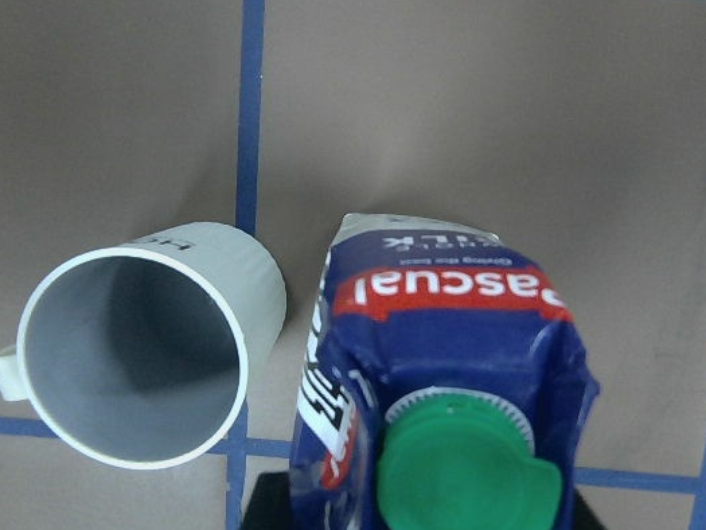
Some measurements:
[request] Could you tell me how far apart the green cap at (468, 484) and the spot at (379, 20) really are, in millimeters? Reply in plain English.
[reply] The actual distance between the green cap at (468, 484) and the spot at (379, 20) is close to 226 millimeters.
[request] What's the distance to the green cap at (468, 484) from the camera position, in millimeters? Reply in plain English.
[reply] Relative to the camera, the green cap at (468, 484) sits at a depth of 115 millimeters.
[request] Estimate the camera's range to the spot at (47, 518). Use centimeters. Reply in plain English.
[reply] The estimated depth of the spot at (47, 518) from the camera is 34.8 centimeters.
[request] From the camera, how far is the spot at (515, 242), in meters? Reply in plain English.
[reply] The spot at (515, 242) lies at roughly 0.298 meters from the camera.
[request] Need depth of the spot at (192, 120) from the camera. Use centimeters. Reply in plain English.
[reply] In this image, the depth of the spot at (192, 120) is roughly 29.8 centimeters.
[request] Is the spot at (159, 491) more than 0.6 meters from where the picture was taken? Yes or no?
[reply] no
